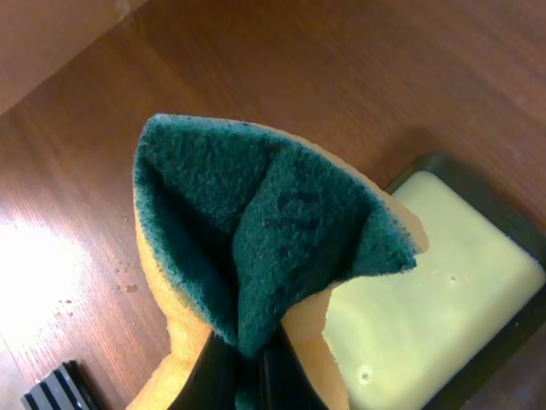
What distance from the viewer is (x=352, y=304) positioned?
40.4 cm

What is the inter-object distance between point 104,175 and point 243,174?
443 mm

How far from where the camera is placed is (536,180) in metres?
0.429

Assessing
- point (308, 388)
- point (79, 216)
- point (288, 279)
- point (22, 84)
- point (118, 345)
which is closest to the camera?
point (308, 388)

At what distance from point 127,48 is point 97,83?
2.70 inches

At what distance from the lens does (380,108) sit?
0.469 meters

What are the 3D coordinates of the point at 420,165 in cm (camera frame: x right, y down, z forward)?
(16.8, -4.5, 43.1)

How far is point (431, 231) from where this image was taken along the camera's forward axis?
41.8 centimetres

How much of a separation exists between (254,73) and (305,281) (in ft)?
1.499

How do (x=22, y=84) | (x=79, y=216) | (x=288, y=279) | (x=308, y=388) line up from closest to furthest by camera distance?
(x=308, y=388)
(x=288, y=279)
(x=79, y=216)
(x=22, y=84)

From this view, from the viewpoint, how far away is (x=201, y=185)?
87 millimetres

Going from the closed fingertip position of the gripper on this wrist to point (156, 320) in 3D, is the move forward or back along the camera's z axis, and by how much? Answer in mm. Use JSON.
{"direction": "forward", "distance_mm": 324}

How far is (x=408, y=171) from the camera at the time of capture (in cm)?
43.1

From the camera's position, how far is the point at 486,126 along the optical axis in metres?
0.451

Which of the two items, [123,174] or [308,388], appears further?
[123,174]

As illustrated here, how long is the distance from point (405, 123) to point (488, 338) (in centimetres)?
25.4

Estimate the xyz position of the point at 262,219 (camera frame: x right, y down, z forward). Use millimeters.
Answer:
(-3, 3, 86)

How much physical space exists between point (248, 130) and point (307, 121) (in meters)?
0.397

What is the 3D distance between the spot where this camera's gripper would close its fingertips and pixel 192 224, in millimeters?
32

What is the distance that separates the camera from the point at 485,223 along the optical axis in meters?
0.415

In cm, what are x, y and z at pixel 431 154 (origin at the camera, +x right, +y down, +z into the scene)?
(17.8, -5.7, 42.4)

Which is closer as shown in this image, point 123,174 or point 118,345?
point 118,345

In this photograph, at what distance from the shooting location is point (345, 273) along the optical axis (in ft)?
0.300

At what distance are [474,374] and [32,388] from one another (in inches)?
18.28

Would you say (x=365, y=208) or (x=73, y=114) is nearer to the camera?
(x=365, y=208)

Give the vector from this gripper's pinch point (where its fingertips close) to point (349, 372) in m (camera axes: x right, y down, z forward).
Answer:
(0.086, 0.140, 0.291)

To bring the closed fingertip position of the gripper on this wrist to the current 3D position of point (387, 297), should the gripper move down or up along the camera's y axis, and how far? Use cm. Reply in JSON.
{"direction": "down", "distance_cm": 6.6}
